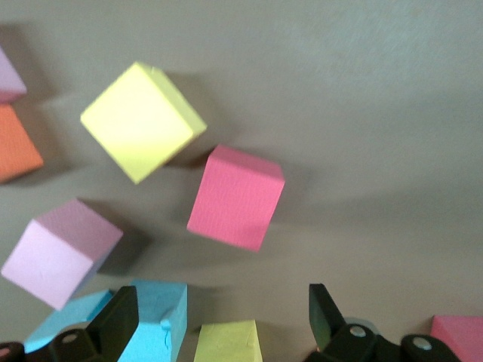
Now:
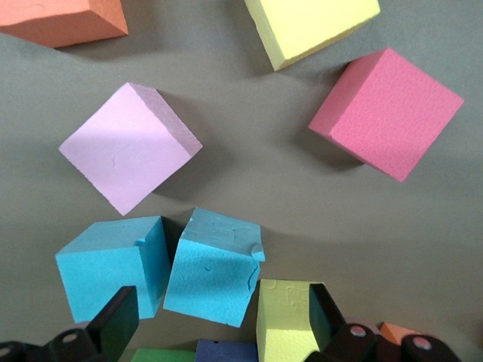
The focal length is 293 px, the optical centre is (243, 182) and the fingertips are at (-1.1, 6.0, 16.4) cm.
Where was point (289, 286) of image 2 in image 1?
[223, 329]
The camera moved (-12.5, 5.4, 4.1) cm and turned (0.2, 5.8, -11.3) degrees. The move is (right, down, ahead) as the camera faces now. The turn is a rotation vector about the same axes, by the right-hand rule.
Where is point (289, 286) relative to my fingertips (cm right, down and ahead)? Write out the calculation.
In image 1: (223, 329)
Lens distortion: small
With the camera's turn undone = (223, 329) rotated by (-0.2, -5.8, 11.3) degrees = (164, 323)
Disparity in x = 164 - 289 = -125 px
Pixels from centre = 164 - 243 = -79 px
Depth = (focal length * move right - pixels from centre * move ahead) / disparity = (293 * (-12.5) - (-79) * 4.1) / (-125) = (-3662.5 - (-323.9)) / (-125) = -3338.6 / (-125) = 26.7 cm
Right of the camera = (x - centre x) * depth / focal length = (289 - 243) * 26.7 / 293 = 4.2 cm
Down from the camera = (y - centre y) * depth / focal length = (286 - 182) * 26.7 / 293 = 9.5 cm
From the fingertips = (right, down, depth) - fingertips = (4.2, 9.5, 26.7) - (-1.1, 6.0, 16.4) = (5.3, 3.5, 10.3) cm
Would closing now pinch that exact spot? no
